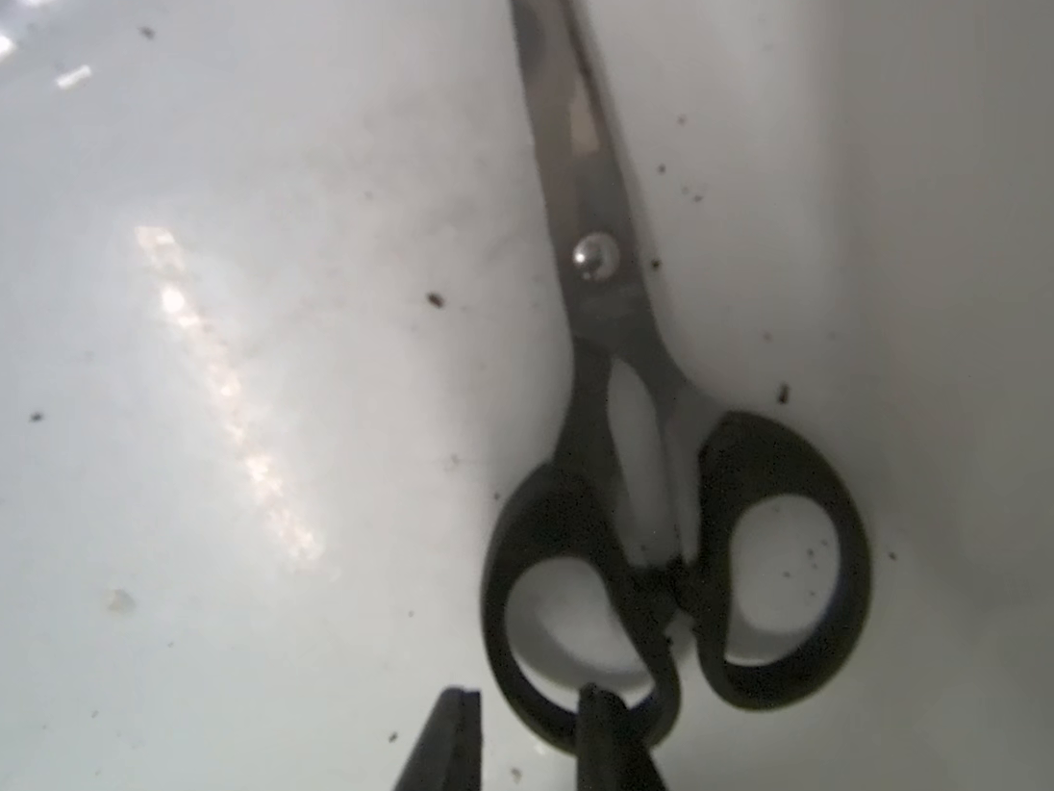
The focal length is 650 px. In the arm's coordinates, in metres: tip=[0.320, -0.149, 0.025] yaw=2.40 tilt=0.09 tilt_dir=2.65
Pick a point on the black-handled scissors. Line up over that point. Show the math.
Black-handled scissors: at (593, 246)
Going straight down, the gripper lands at: (530, 673)
Offset right in the image: about 0.009 m
Offset up in the image: about 0.064 m
Image right, in the arm's axes = (cos(yaw), sin(yaw)) = (cos(2.40), sin(2.40)) = (-0.737, 0.675)
Image up, in the arm's axes = (-sin(yaw), cos(yaw)) = (-0.675, -0.737)
Move = offset right * image right + offset up * image up = 0.009 * (-0.737, 0.675) + 0.064 * (-0.675, -0.737) = (-0.050, -0.041) m
Goal = tip + move = (0.320, -0.149) + (-0.050, -0.041) = (0.270, -0.190) m
Distance to move = sqrt((-0.050)^2 + (-0.041)^2) = 0.065 m
Lined up before moving (within 0.02 m)? 0.065 >= 0.02, so no
